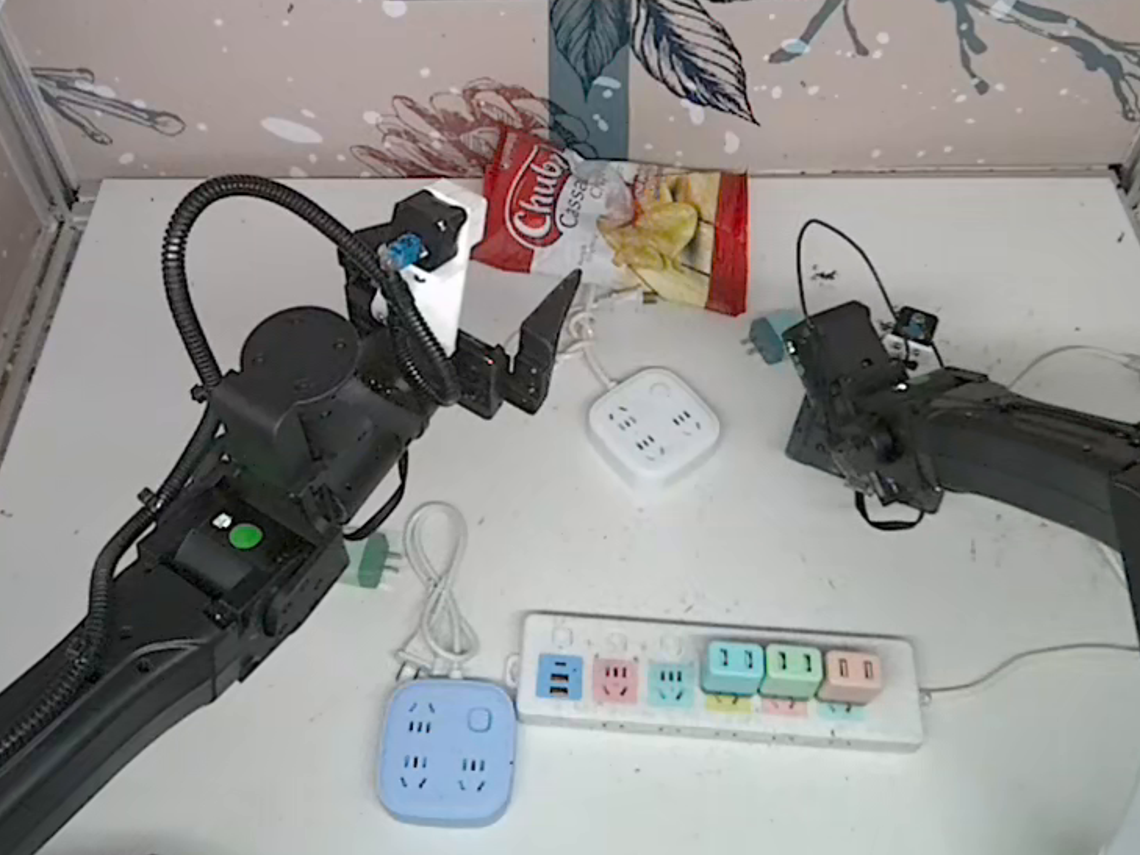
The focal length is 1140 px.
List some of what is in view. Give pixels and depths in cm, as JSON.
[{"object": "green charger plug", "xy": [792, 672], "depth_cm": 82.0}, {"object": "pink charger plug", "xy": [853, 676], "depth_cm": 81.8}, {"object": "blue strip coiled cable", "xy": [448, 633], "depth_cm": 90.3}]
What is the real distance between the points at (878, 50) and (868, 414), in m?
0.553
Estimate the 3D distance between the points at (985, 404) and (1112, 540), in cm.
14.9
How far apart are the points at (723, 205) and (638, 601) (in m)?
0.431
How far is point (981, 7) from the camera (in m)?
1.118
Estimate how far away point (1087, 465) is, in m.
0.572
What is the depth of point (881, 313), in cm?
89.7
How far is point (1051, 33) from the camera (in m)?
1.140
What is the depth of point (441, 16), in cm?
112.4
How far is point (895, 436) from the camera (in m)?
0.721
